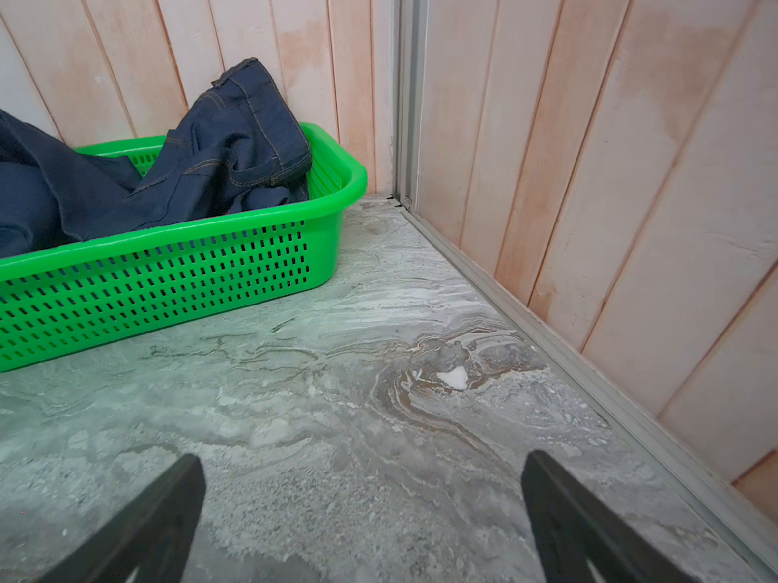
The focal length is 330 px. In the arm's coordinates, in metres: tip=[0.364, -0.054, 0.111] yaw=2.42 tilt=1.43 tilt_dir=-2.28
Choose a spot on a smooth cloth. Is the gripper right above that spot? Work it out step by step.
Smooth cloth: pixel (8, 195)
Where the gripper would land: below the image
Offset right in the image ~ -0.271 m
Offset up in the image ~ 0.202 m
Image right, in the arm's axes = (cos(yaw), sin(yaw)) = (cos(2.42), sin(2.42)) = (-0.751, 0.661)
Image up, in the arm's axes = (-sin(yaw), cos(yaw)) = (-0.661, -0.751)
Move = offset right * image right + offset up * image up = -0.271 * (-0.751, 0.661) + 0.202 * (-0.661, -0.751) = (0.070, -0.331) m
New position = tip + move = (0.364, -0.054) + (0.070, -0.331) = (0.434, -0.385) m
Distance to move = sqrt(0.070**2 + (-0.331)**2) = 0.338 m
Lined up (within 0.02 m)? 0.338 >= 0.02, so no
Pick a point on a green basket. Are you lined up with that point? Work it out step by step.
Green basket: pixel (8, 314)
Where the gripper would land: below the image
Offset right in the image ~ -0.237 m
Offset up in the image ~ 0.124 m
Image right, in the arm's axes = (cos(yaw), sin(yaw)) = (cos(2.42), sin(2.42)) = (-0.751, 0.661)
Image up, in the arm's axes = (-sin(yaw), cos(yaw)) = (-0.661, -0.751)
Move = offset right * image right + offset up * image up = -0.237 * (-0.751, 0.661) + 0.124 * (-0.661, -0.751) = (0.096, -0.250) m
New position = tip + move = (0.364, -0.054) + (0.096, -0.250) = (0.460, -0.304) m
Distance to move = sqrt(0.096**2 + (-0.250)**2) = 0.268 m
Lined up (within 0.02 m)? 0.268 >= 0.02, so no
